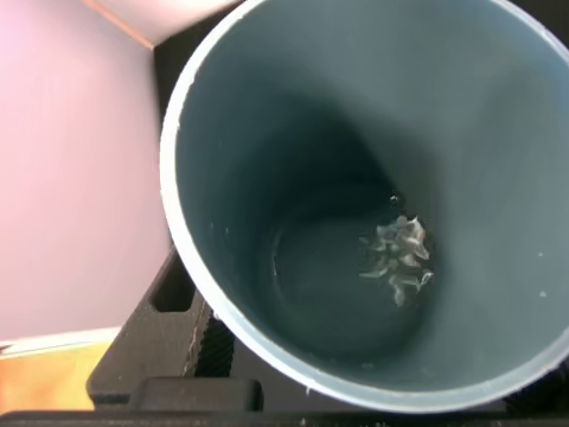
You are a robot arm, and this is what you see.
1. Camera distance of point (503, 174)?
0.085 m
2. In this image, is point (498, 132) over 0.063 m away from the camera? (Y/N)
Y
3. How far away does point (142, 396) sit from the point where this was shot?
0.067 m
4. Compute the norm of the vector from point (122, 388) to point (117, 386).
0.001 m
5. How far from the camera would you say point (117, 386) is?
0.071 m
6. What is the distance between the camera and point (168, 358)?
0.074 m
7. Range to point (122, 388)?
0.070 m
